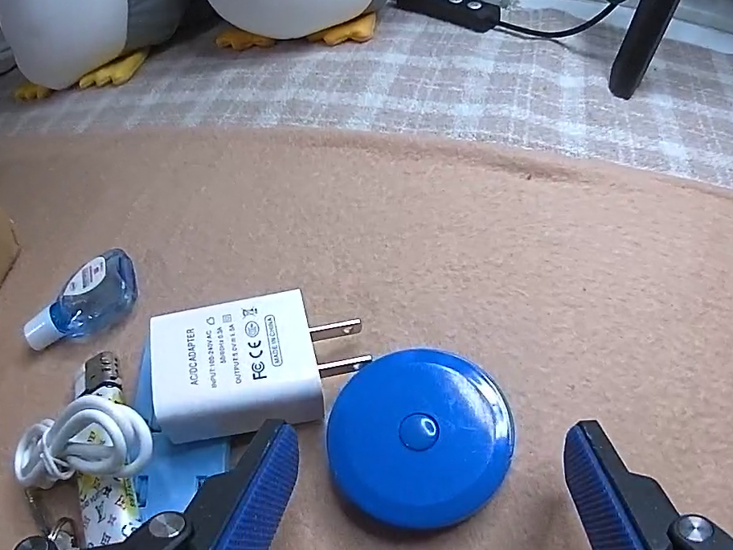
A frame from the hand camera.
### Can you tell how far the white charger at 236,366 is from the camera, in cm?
12.4 centimeters.

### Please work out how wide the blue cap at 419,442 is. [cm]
4.9 centimeters.

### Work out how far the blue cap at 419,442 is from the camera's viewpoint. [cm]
12.4 centimeters.

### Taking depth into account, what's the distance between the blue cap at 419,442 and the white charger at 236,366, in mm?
52 millimeters.

